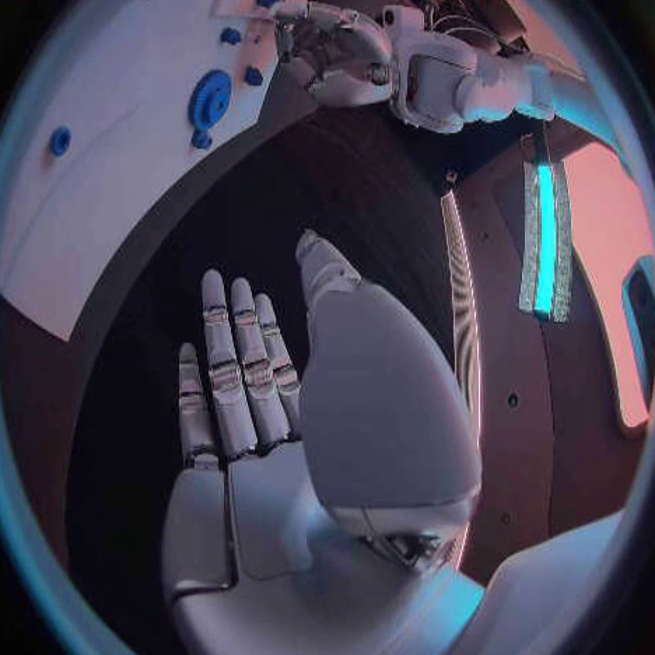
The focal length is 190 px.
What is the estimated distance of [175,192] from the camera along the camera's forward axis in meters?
0.19

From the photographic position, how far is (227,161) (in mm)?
284

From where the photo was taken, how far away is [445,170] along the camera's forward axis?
1.93 m

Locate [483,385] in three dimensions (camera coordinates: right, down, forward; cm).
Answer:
(102.6, 30.4, 97.0)

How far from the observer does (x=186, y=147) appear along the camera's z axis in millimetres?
151

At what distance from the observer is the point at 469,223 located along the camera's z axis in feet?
5.16

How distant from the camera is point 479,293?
48.93 inches

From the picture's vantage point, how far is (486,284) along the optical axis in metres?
1.22

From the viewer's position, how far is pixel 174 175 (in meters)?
0.16

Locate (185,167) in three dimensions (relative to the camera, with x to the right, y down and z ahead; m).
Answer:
(-0.186, -0.170, 0.172)

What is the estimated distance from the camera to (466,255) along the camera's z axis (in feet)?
4.84
